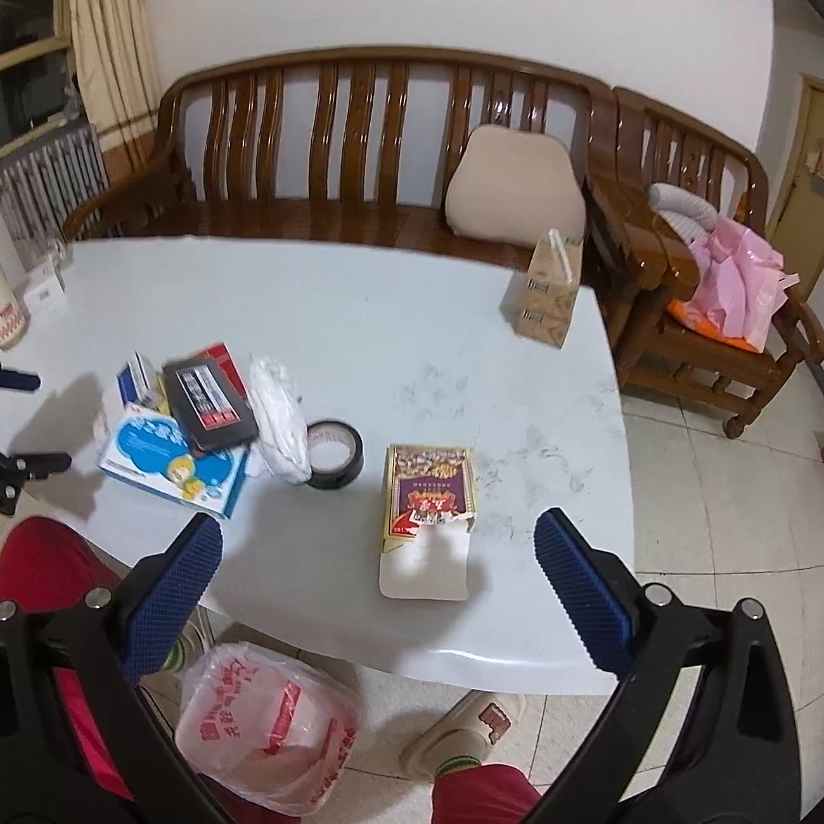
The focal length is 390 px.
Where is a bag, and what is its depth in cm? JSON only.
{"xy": [266, 725], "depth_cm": 47.2}
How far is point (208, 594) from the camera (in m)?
0.233
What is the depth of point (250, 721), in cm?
46.0
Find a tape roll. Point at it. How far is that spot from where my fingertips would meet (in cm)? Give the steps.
Where the fingertips would meet: at (384, 515), depth ≈ 12.9 cm
Tape roll: at (336, 468), depth ≈ 27.8 cm
Forward = object depth - fingertip depth = 27.8 - 12.9 = 14.9 cm
Right of the fingertips ≈ -3.3 cm
Down from the fingertips ≈ 0.7 cm
Straight-line distance = sqrt(forward^2 + right^2 + down^2) = sqrt(14.9^2 + (-3.3)^2 + 0.7^2) = 15.3 cm
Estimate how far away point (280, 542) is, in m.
0.258
